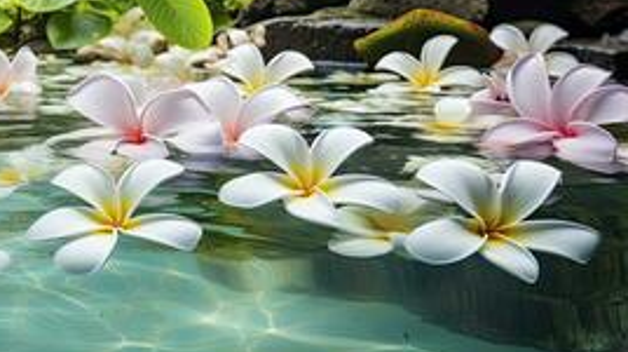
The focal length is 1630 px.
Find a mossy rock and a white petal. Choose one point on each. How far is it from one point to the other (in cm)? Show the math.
Mossy rock: at (427, 29), depth ≈ 127.4 cm
White petal: at (444, 242), depth ≈ 68.4 cm
Gap across the image ≈ 18.9 cm
Depth gap = 127.4 − 68.4 = 59.0 cm
Distance = √(gap across the image² + depth gap²) = √(18.9² + 59.0²) = 62.0 cm
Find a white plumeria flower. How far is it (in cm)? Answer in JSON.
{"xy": [497, 219], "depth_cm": 69.6}
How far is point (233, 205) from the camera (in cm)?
73.9
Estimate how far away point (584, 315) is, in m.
0.663
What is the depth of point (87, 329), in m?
0.653
